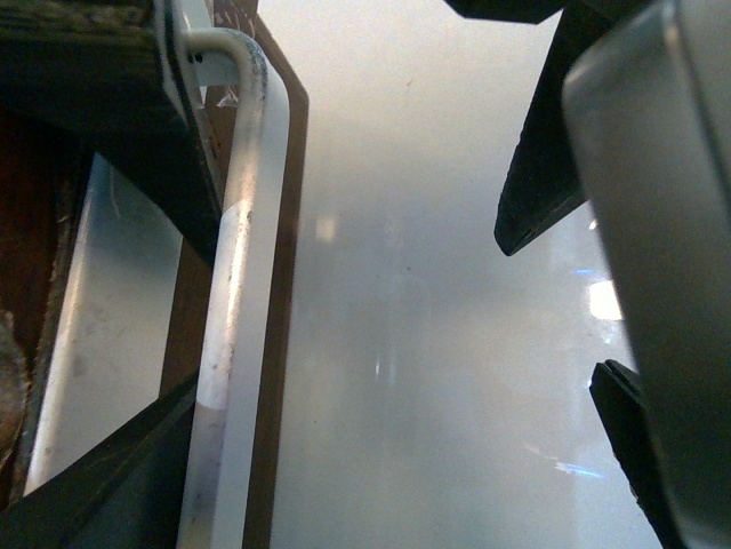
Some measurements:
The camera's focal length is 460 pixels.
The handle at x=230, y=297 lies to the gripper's left.
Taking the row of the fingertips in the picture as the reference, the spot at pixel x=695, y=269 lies above it.
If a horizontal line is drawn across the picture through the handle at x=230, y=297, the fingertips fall below it.
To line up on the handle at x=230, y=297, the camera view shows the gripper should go up.
